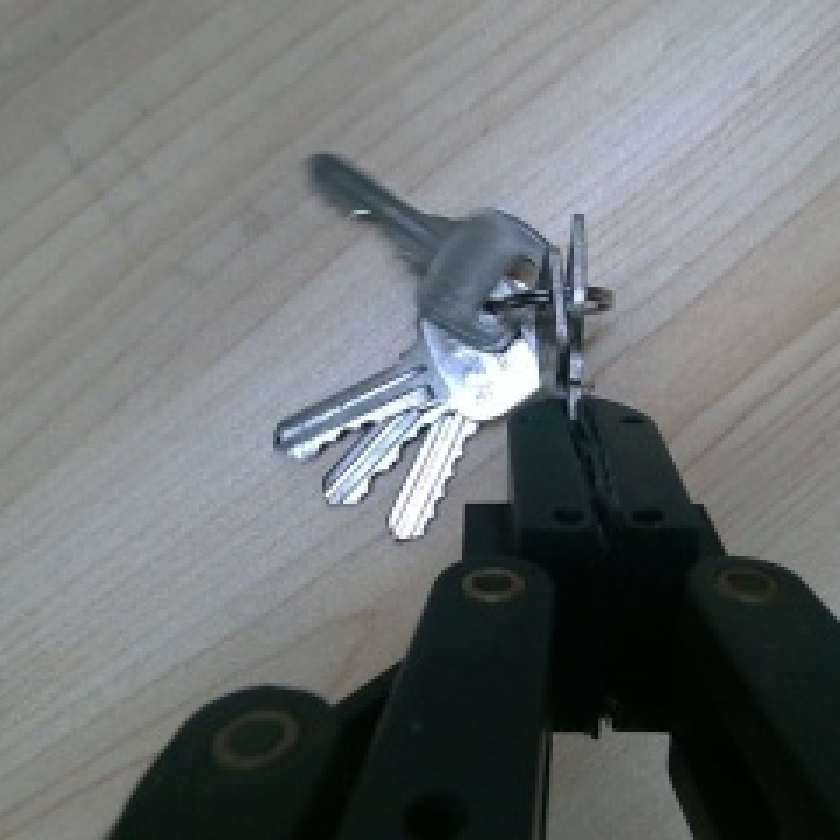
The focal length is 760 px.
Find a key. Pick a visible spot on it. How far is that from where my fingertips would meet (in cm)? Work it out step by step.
Where the fingertips would meet: pixel (562, 470), depth ≈ 11.4 cm
Key: pixel (442, 446), depth ≈ 13.9 cm
Ahead = object depth − fingertip depth = 13.9 − 11.4 = 2.5 cm
Right of the fingertips ≈ -2.0 cm
Down from the fingertips ≈ -0.3 cm
Total distance = √(ahead² + right² + down²) = √(2.5² + (-2.0)² + (-0.3)²) = 3.2 cm
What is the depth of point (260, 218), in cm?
14.2
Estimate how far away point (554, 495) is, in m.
0.09
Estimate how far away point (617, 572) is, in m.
0.08
